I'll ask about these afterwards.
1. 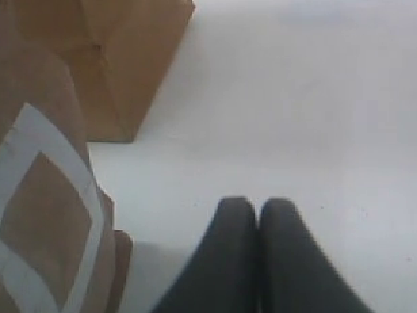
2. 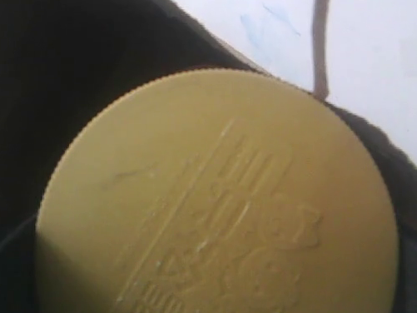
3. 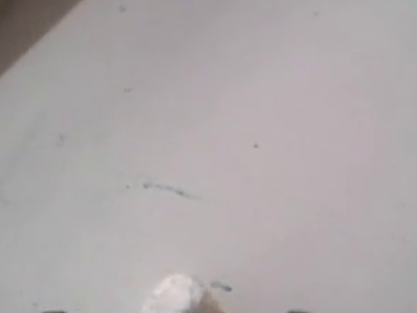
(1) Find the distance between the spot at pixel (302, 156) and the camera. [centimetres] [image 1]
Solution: 36.3 centimeters.
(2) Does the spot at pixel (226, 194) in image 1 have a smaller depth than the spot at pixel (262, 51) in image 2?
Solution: Yes.
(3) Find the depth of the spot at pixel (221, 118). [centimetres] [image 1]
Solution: 39.7 centimeters.
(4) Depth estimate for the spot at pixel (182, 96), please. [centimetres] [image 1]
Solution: 41.7 centimeters.
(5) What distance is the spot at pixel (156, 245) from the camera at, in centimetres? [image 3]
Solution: 15.8 centimeters.
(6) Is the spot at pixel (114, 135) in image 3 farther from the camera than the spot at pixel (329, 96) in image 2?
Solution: No.
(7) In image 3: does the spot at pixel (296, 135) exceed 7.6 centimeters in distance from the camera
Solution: Yes.
